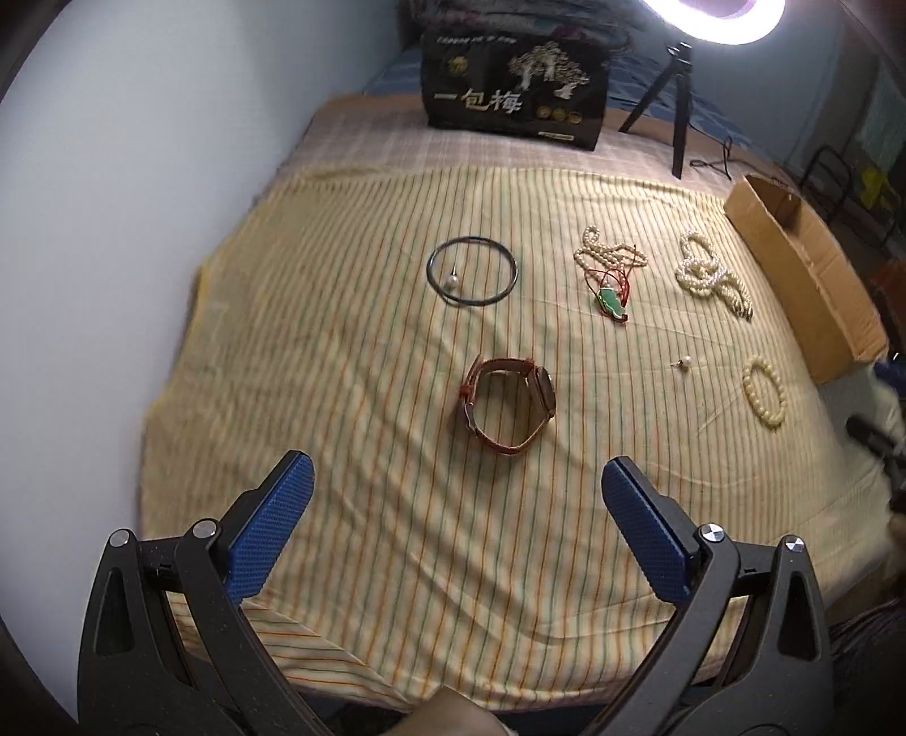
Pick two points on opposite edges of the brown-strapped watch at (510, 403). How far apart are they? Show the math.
Real size ≈ 6.1 cm
Opposite edges: (467, 373), (544, 427)
Size in pixels = √((544 - 467)² + (427 - 373)²) = 94 px
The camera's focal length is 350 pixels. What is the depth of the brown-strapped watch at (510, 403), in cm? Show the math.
Distance from the camera = focal length · real size / size in pixels = 350 · 6.1 / 94 = 22.7 cm
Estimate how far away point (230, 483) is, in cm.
19.7
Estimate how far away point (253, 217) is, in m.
0.31
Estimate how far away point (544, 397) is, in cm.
20.5
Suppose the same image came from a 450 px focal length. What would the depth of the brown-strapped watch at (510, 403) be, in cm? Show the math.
Distance from the camera = focal length · real size / size in pixels = 450 · 6.1 / 94 = 29.2 cm
